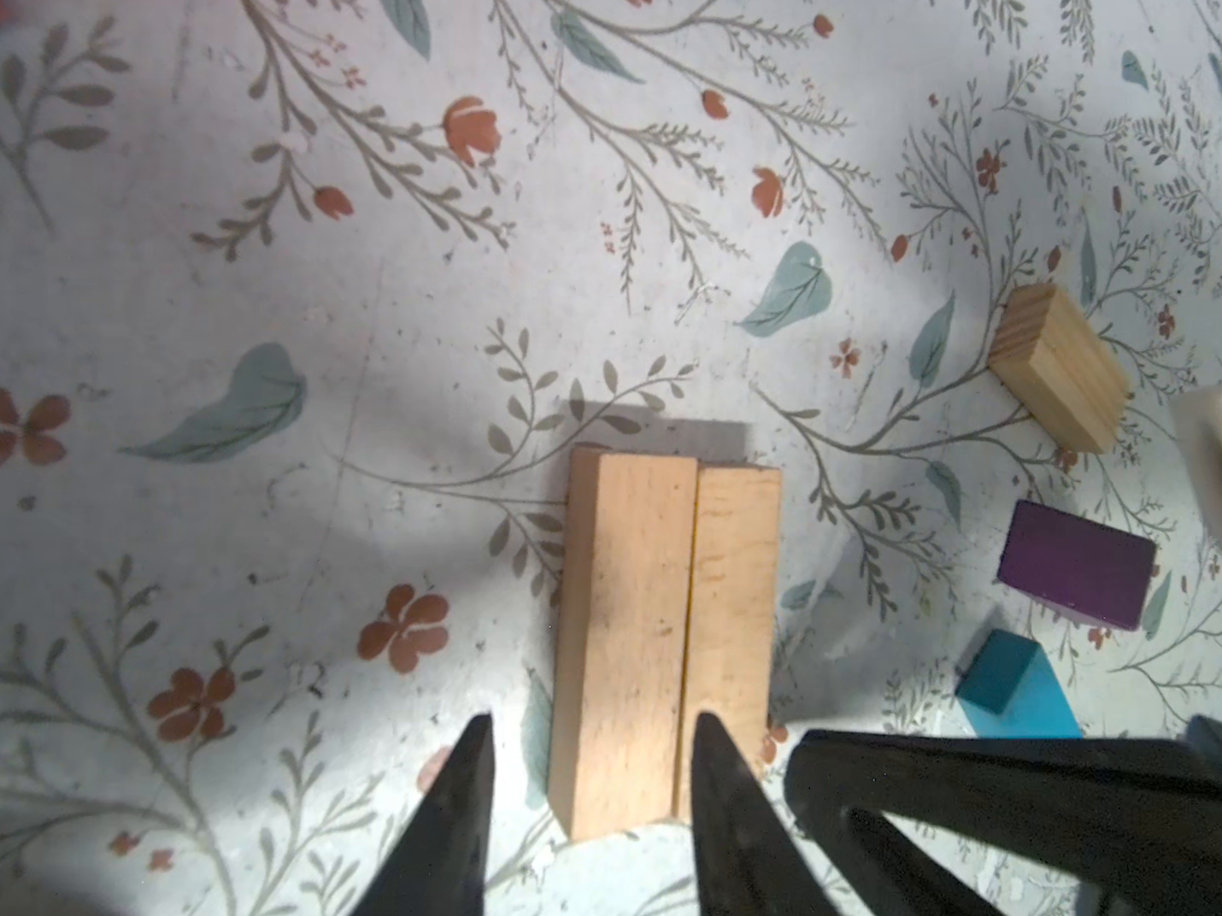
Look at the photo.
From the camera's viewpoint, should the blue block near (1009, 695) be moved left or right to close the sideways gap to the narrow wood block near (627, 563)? left
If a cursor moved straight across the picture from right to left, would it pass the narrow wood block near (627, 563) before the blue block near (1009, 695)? no
